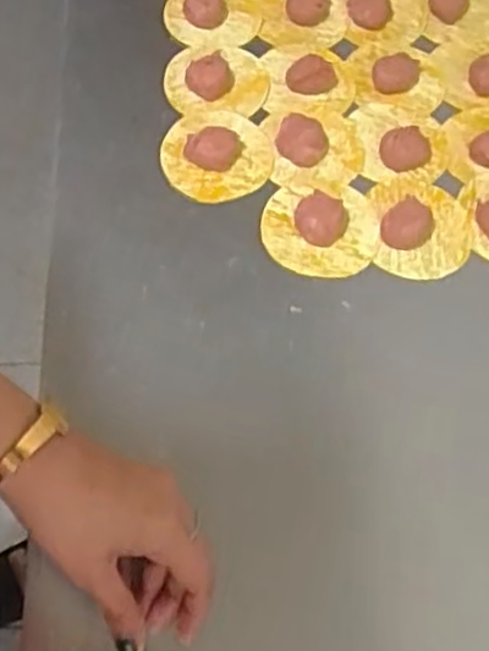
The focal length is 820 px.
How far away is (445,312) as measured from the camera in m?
0.578

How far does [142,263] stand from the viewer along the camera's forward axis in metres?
0.577

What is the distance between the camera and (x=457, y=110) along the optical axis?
2.142ft

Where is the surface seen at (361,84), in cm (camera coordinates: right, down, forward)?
(9.6, -20.0, 66.0)

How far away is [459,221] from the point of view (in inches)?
24.07

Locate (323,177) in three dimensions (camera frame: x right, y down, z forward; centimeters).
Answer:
(6.0, -11.4, 61.7)

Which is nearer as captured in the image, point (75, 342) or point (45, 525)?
point (45, 525)

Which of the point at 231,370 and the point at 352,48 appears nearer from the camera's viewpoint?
the point at 231,370

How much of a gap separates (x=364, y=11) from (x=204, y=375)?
1.182 ft

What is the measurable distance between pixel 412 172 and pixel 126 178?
219mm

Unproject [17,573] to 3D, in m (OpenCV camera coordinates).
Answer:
(-0.322, 0.342, 1.198)

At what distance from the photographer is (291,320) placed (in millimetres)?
568

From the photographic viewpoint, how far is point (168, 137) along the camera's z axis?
2.053 ft

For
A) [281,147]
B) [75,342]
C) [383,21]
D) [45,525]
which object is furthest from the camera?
[383,21]

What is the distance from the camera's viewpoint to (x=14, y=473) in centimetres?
41.7

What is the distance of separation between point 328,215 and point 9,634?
900 mm

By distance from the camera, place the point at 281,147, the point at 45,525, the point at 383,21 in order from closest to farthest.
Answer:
the point at 45,525, the point at 281,147, the point at 383,21

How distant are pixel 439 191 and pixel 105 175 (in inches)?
9.99

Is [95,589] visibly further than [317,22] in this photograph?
No

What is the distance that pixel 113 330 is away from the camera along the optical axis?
21.90 inches

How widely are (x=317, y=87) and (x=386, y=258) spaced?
161mm

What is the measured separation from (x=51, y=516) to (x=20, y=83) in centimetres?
136.5

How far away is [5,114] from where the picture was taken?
159.4cm
